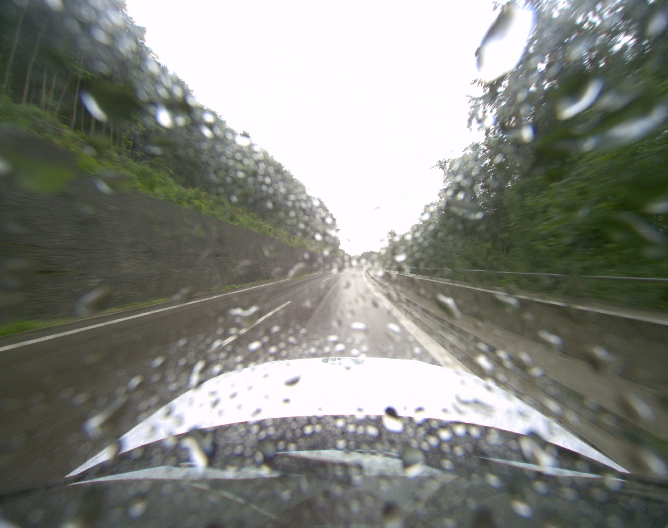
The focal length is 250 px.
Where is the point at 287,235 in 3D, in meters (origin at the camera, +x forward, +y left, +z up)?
(54.72, 11.28, 5.82)

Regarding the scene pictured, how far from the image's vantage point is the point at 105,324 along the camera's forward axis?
6602mm

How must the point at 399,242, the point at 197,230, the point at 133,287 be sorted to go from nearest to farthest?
the point at 133,287, the point at 197,230, the point at 399,242

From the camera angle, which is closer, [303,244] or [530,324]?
[530,324]

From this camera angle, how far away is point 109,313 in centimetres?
763

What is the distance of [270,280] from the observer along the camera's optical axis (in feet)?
74.1

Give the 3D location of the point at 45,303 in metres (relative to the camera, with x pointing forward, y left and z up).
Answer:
(6.25, 7.32, -1.02)

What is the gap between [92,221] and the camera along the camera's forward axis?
29.2 feet

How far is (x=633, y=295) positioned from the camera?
223 inches

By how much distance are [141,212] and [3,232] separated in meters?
5.18

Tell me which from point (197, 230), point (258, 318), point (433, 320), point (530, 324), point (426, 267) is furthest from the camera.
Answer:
point (426, 267)

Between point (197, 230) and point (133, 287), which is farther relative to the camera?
point (197, 230)

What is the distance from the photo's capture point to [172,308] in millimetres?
9069

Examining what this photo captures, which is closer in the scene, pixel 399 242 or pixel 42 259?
pixel 42 259

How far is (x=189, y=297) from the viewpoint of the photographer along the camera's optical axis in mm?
11517

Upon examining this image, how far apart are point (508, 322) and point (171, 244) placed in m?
14.1

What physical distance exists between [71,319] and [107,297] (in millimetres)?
2037

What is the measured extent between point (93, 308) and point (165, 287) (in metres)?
3.27

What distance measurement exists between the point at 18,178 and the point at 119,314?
4.66 metres

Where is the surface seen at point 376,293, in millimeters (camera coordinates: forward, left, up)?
(12777, -1924, -1566)

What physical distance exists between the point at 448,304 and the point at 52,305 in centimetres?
1108

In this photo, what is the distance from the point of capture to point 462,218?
33.9 m

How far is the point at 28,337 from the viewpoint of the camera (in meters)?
5.43
